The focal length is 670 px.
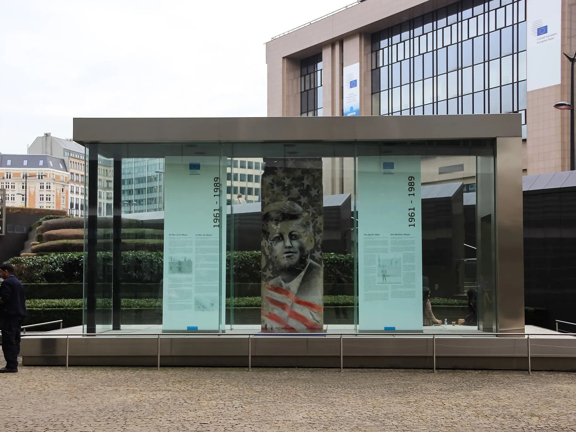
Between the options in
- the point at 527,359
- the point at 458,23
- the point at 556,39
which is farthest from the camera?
the point at 458,23

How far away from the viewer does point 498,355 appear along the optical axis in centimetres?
1094

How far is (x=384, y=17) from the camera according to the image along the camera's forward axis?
165 feet

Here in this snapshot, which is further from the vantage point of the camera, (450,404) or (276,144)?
(276,144)

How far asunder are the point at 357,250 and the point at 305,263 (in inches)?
37.9

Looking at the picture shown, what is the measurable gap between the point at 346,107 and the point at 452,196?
4283cm

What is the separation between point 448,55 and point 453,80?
6.07 ft

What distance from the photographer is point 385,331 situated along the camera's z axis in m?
11.6

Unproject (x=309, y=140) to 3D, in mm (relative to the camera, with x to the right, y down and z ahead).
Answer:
(379, -1327, 11753)

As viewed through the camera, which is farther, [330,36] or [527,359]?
[330,36]

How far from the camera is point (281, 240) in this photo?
39.6 ft

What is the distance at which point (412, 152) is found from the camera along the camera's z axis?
11.8 metres

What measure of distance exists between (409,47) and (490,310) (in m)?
41.0

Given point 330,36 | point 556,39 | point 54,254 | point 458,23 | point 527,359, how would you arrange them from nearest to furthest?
point 527,359
point 54,254
point 556,39
point 458,23
point 330,36

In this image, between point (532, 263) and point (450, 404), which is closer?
point (450, 404)

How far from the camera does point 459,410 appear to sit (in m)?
7.81

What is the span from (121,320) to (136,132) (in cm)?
335

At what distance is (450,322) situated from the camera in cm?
1161

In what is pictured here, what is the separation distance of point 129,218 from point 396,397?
6.02 m

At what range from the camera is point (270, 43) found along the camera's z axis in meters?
61.5

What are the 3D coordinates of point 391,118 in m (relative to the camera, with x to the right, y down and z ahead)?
(1.78, -1.69, 11.63)

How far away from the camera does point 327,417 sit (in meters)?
7.41

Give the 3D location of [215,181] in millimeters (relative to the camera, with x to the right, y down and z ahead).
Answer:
(-1289, -610, 12022)
